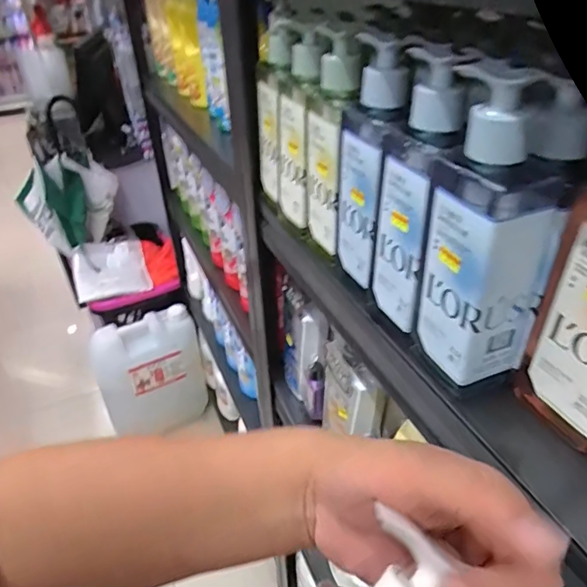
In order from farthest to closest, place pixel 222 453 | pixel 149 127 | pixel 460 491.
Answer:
pixel 149 127
pixel 222 453
pixel 460 491

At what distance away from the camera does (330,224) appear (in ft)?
1.676

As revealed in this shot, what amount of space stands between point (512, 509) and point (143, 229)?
7.512 ft

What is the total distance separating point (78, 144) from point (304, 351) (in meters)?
1.904

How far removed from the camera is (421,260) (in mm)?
373

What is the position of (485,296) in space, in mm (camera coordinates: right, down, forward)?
(123, 2, 322)

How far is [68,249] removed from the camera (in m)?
2.073

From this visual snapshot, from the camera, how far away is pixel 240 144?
74.8cm

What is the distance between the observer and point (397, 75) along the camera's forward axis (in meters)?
0.397

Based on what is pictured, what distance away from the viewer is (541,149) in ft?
1.022

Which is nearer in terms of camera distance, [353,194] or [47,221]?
[353,194]

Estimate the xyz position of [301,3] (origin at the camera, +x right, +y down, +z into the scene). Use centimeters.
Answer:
(1.2, -41.5, 72.3)

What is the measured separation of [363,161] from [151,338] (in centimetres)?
149.1

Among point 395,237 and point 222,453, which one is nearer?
point 222,453

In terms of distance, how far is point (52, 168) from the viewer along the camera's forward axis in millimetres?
2084

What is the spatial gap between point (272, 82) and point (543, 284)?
38.1 cm

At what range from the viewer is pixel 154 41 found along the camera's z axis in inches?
54.51

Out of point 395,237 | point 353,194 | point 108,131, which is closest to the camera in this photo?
point 395,237

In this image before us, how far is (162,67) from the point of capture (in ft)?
4.444

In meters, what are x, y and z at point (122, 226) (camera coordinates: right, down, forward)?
(-0.801, -0.314, 2.363)

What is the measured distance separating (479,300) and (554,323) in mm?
55

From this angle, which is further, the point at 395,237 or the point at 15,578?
the point at 395,237

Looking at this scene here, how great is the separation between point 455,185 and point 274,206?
13.80 inches
